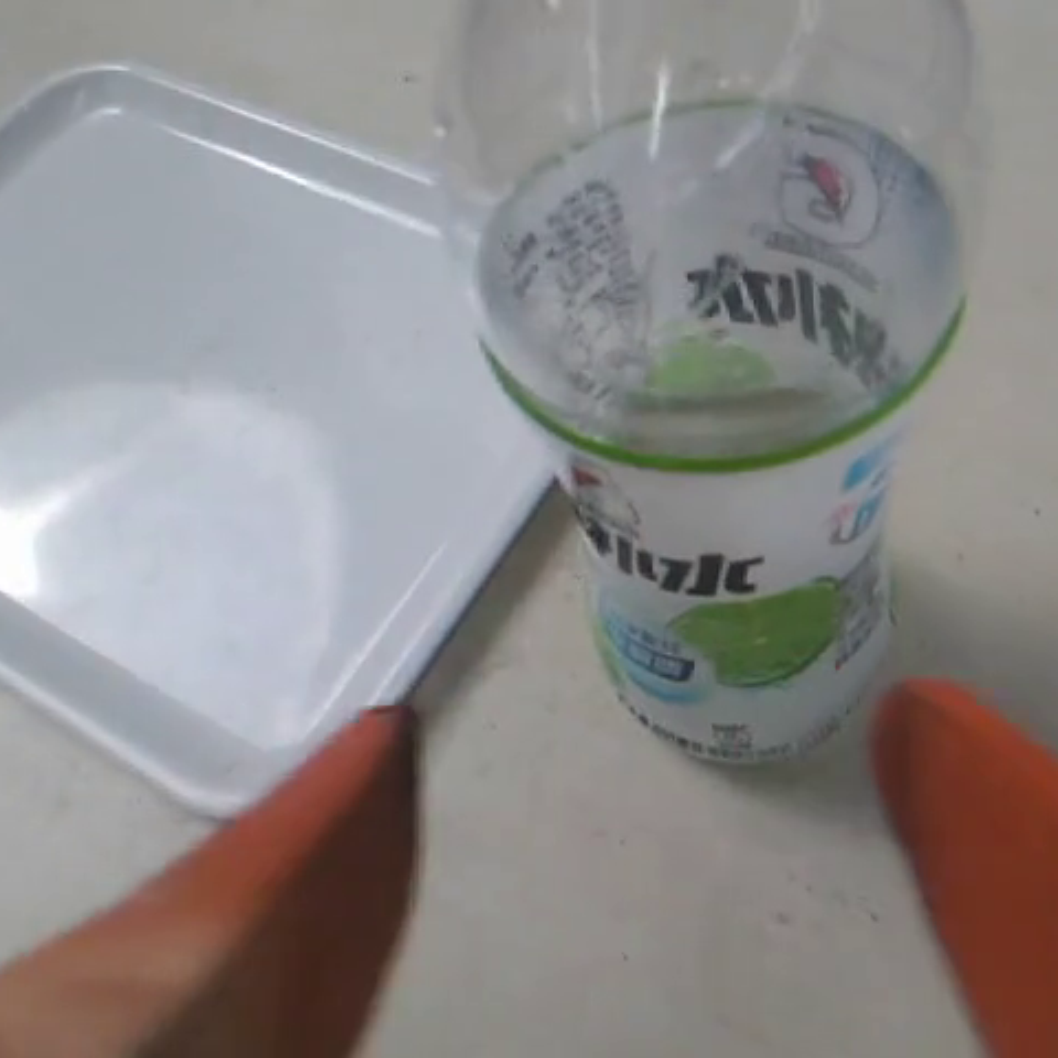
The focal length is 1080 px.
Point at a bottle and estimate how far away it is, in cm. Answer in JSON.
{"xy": [726, 441], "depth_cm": 14.8}
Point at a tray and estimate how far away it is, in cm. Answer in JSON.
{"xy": [87, 596], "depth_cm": 30.8}
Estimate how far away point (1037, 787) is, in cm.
9.2
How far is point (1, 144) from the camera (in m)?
0.401
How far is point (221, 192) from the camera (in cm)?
38.5
